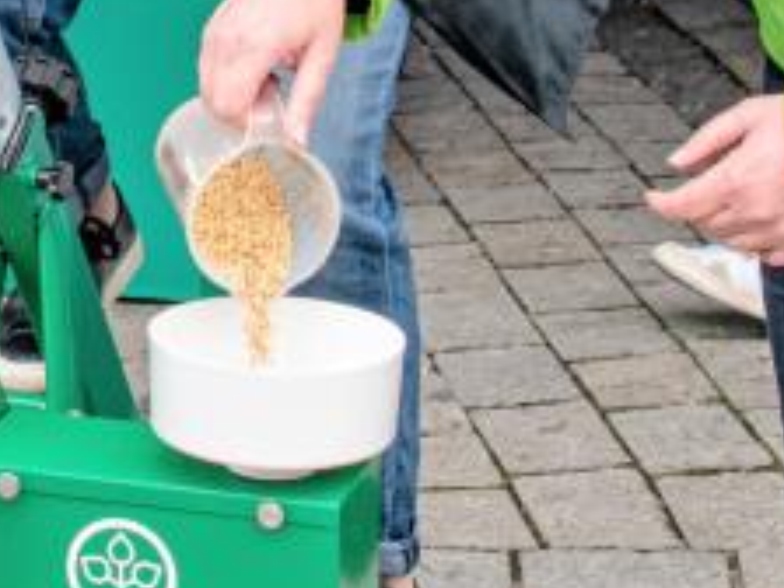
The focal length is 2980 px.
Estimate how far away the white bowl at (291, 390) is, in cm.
231.4
